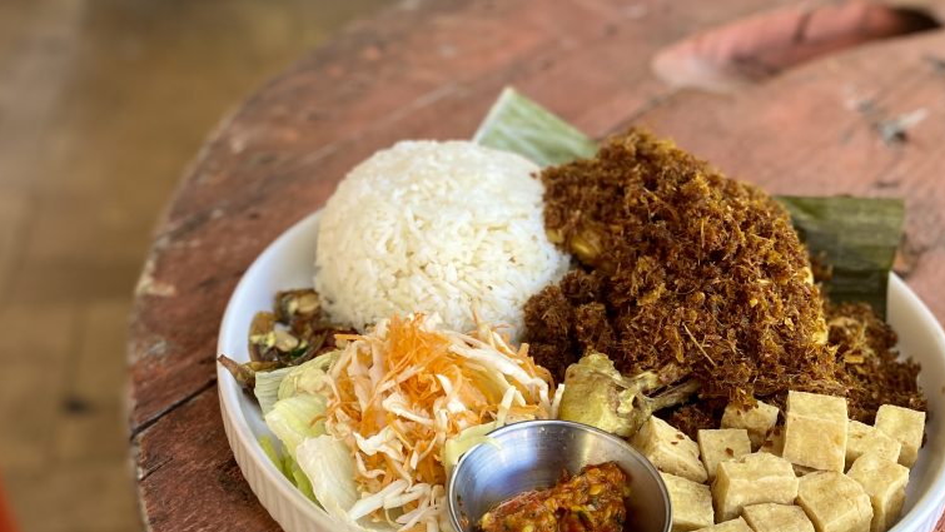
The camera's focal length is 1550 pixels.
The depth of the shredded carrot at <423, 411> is 517 mm.
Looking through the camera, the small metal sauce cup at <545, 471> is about 518 mm away.
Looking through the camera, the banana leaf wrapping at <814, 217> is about 625 mm away.
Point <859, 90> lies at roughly 796 mm from the camera.
